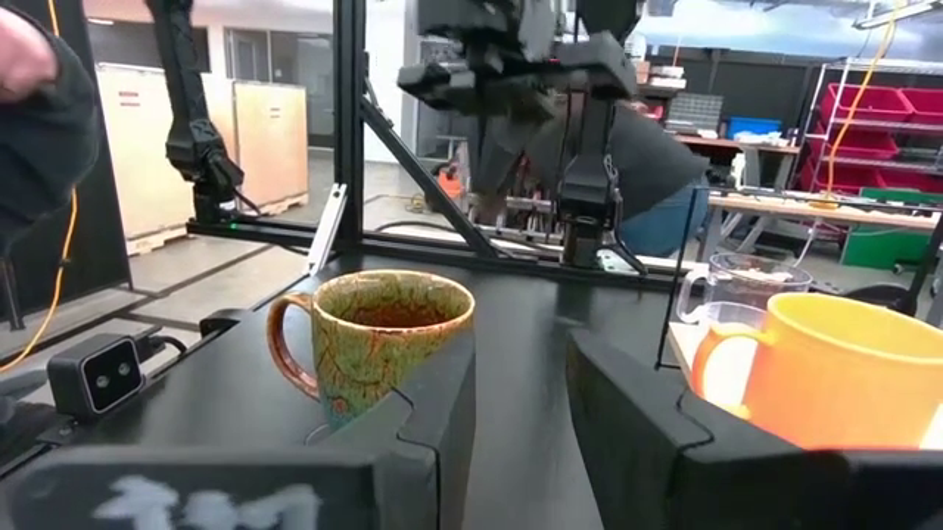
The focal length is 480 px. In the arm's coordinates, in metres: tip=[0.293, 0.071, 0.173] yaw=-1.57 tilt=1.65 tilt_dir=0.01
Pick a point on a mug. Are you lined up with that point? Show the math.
Mug: pixel (843, 392)
Spot straight below the gripper: below the picture
Error right in the picture ≈ 0.182 m
Error up in the picture ≈ 0.112 m
Picture right, in the arm's axes = (cos(yaw), sin(yaw)) = (cos(-1.57), sin(-1.57)) = (0.001, -1.000)
Picture up, in the arm's axes = (-sin(yaw), cos(yaw)) = (1.000, 0.001)
Move = error right × picture right + error up × picture up = 0.182 × (0.001, -1.000) + 0.112 × (1.000, 0.001) = (0.112, -0.182) m
New position = tip + move = (0.293, 0.071) + (0.112, -0.182) = (0.405, -0.111) m
Distance to move = √(0.112² + (-0.182)²) = 0.214 m
Lined up (within 0.02 m)? 0.214 ≥ 0.02, so no
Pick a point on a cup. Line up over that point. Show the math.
Cup: pixel (744, 278)
Spot straight below the gripper: below the picture
Error right in the picture ≈ 0.203 m
Error up in the picture ≈ 0.252 m
Picture right, in the arm's axes = (cos(yaw), sin(yaw)) = (cos(-1.57), sin(-1.57)) = (0.001, -1.000)
Picture up, in the arm's axes = (-sin(yaw), cos(yaw)) = (1.000, 0.001)
Move = error right × picture right + error up × picture up = 0.203 × (0.001, -1.000) + 0.252 × (1.000, 0.001) = (0.252, -0.203) m
New position = tip + move = (0.293, 0.071) + (0.252, -0.203) = (0.545, -0.132) m
Distance to move = √(0.252² + (-0.203)²) = 0.324 m
Lined up already (within 0.02 m)? 0.324 ≥ 0.02, so no
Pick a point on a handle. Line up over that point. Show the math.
Handle: pixel (276, 323)
Spot straight below the gripper: below the picture
Error right in the picture ≈ -0.143 m
Error up in the picture ≈ 0.203 m
Picture right, in the arm's axes = (cos(yaw), sin(yaw)) = (cos(-1.57), sin(-1.57)) = (0.001, -1.000)
Picture up, in the arm's axes = (-sin(yaw), cos(yaw)) = (1.000, 0.001)
Move = error right × picture right + error up × picture up = -0.143 × (0.001, -1.000) + 0.203 × (1.000, 0.001) = (0.203, 0.143) m
New position = tip + move = (0.293, 0.071) + (0.203, 0.143) = (0.496, 0.214) m
Distance to move = √(0.203² + 0.143²) = 0.248 m
Lined up already (within 0.02 m)? 0.248 ≥ 0.02, so no
